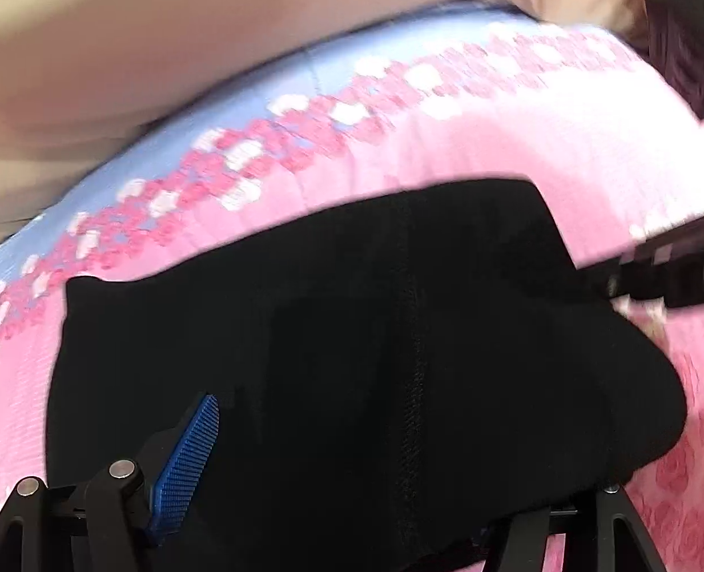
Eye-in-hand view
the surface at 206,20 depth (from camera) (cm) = 23.7
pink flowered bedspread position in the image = 546,152
